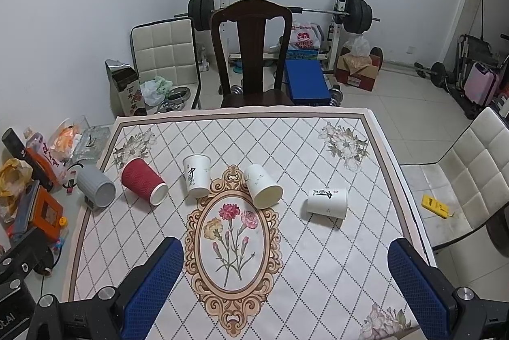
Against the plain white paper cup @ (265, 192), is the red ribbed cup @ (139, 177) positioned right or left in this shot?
Left

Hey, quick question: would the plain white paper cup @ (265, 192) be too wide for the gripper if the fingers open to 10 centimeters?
No

